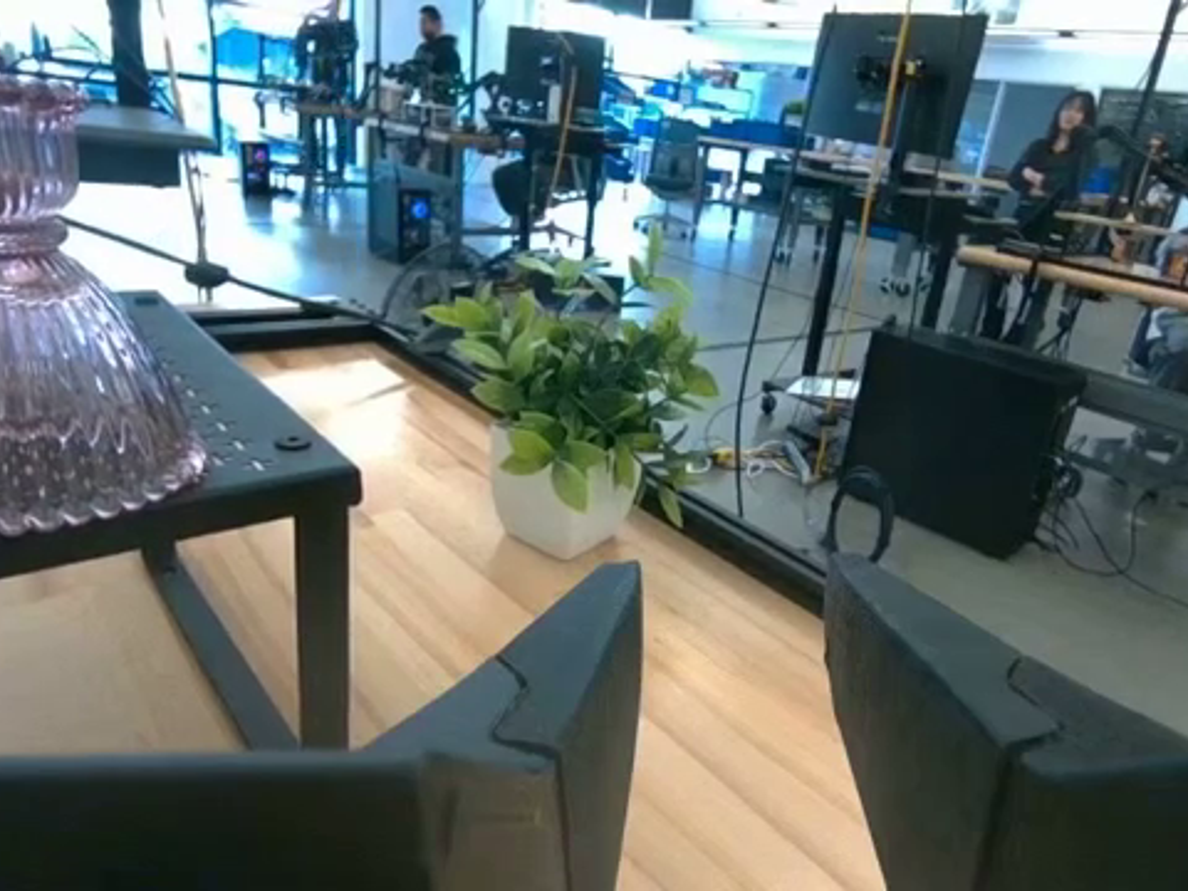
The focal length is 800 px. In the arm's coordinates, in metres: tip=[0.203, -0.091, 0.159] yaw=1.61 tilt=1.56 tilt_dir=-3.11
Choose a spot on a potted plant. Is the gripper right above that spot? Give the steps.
Potted plant: at (587, 379)
Going straight down, the gripper lands: below the image
Offset right in the image: about -0.042 m
Offset up in the image: about 0.305 m
Image right, in the arm's axes = (cos(yaw), sin(yaw)) = (cos(1.61), sin(1.61)) = (-0.039, 0.999)
Image up, in the arm's axes = (-sin(yaw), cos(yaw)) = (-0.999, -0.039)
Move = offset right * image right + offset up * image up = -0.042 * (-0.039, 0.999) + 0.305 * (-0.999, -0.039) = (-0.303, -0.054) m
New position = tip + move = (0.203, -0.091) + (-0.303, -0.054) = (-0.100, -0.145) m
Distance to move = sqrt((-0.303)^2 + (-0.054)^2) = 0.308 m
Lined up (within 0.02 m)? 0.308 >= 0.02, so no
